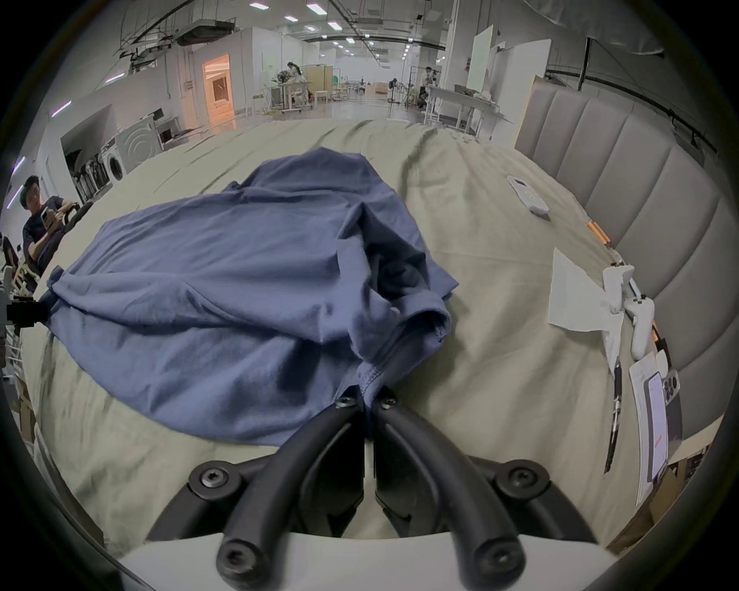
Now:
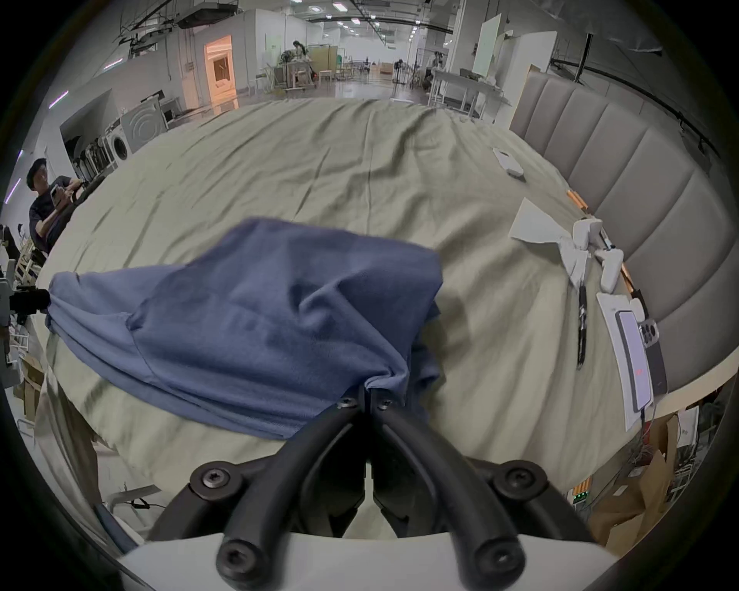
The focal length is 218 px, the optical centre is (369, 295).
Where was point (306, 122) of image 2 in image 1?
[289, 150]
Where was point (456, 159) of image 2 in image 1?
[473, 197]
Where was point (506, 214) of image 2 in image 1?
[541, 282]
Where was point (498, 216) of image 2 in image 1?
[533, 289]
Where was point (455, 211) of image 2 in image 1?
[483, 293]
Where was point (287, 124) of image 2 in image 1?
[266, 152]
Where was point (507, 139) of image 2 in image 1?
[517, 162]
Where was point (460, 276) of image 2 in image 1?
[490, 416]
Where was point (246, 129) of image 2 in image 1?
[222, 159]
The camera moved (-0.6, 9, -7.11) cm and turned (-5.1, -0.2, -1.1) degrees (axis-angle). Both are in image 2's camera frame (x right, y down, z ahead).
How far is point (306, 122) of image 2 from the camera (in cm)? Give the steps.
Same point in image 1: (289, 150)
Lens distortion: too large to triangulate
Estimated depth ~ 41.0 cm
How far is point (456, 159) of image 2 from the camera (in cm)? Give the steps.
Same point in image 1: (473, 197)
Lens distortion: too large to triangulate
Estimated depth ~ 34.2 cm
